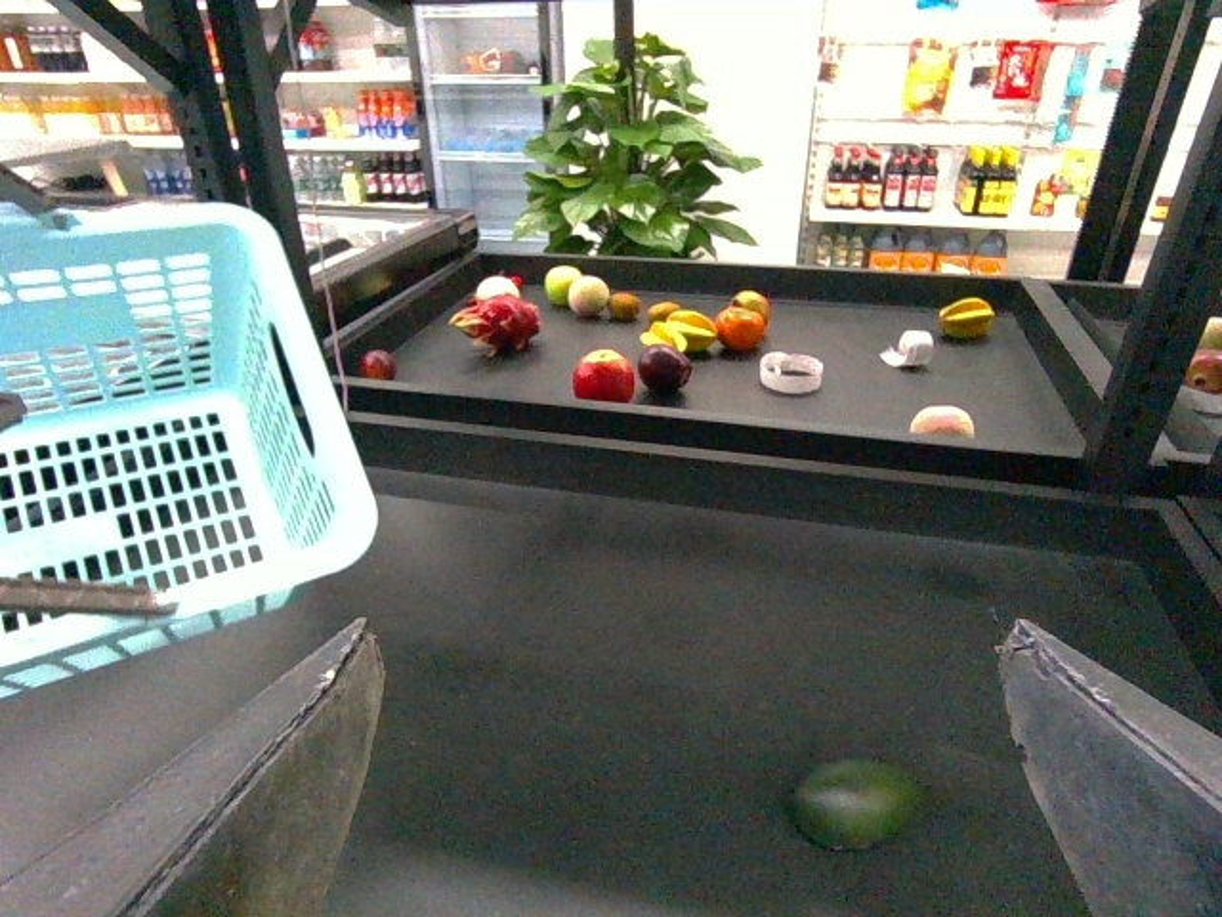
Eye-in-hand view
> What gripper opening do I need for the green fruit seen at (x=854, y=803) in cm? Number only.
5.7
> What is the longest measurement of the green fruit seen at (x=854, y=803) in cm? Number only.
8.6
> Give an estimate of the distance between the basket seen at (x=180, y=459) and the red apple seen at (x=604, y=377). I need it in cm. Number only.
63.9
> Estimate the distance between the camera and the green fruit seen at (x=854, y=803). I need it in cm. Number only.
51.8
